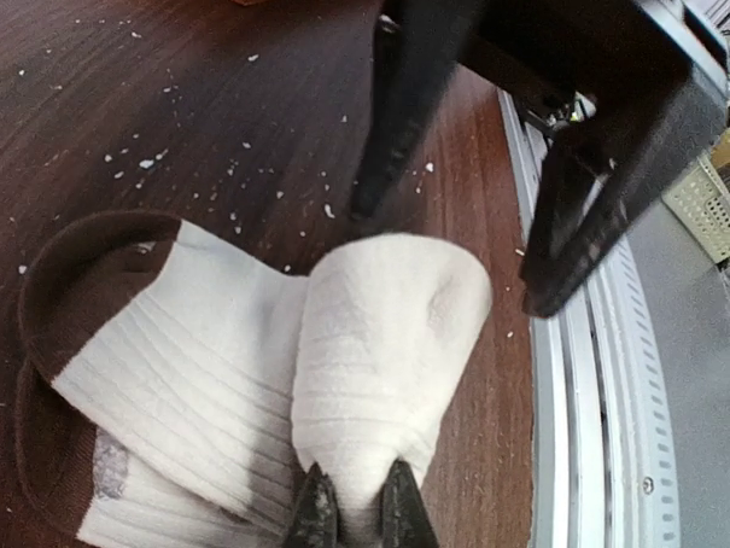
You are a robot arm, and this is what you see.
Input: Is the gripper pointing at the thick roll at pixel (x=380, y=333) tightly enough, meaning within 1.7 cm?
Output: No.
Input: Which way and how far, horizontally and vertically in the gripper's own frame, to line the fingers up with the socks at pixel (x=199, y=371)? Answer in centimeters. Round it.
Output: 4 cm to the left, 2 cm up.
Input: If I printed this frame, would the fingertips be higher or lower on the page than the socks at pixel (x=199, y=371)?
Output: Lower.
